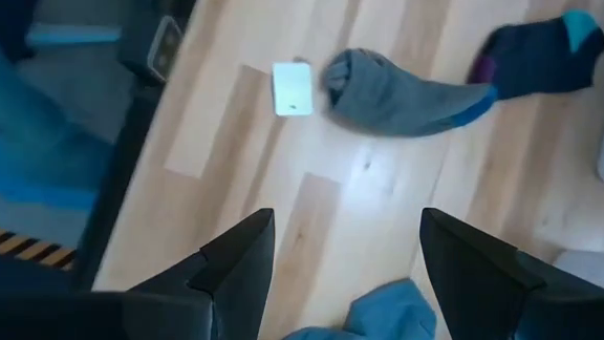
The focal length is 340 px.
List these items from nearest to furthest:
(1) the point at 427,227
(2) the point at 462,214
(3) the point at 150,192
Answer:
(1) the point at 427,227 < (3) the point at 150,192 < (2) the point at 462,214

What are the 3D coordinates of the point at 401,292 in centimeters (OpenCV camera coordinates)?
(9.7, 12.0, 33.0)

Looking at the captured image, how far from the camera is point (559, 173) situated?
0.36m

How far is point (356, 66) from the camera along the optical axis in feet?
0.99

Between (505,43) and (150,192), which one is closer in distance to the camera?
(150,192)

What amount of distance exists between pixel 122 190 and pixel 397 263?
26.4 cm

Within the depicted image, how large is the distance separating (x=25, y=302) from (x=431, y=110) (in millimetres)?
330

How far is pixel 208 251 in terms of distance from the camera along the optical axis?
2.94 inches

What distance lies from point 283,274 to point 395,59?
0.775 ft

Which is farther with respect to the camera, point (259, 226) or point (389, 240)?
point (389, 240)

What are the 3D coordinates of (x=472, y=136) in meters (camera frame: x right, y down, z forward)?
(0.179, -0.035, 0.347)

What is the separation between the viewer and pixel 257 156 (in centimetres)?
31.3

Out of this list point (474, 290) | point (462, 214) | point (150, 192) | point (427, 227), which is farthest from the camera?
point (462, 214)

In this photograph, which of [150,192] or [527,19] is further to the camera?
[527,19]

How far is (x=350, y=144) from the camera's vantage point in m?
0.33

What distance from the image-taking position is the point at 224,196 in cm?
30.9

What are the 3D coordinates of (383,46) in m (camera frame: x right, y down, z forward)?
(0.081, -0.123, 0.332)

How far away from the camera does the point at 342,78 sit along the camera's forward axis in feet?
1.01

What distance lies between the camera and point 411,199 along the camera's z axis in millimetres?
336

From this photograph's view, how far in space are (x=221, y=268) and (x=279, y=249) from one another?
0.26 metres

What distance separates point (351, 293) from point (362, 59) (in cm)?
22.1

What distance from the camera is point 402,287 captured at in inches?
13.02

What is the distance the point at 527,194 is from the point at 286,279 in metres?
0.27
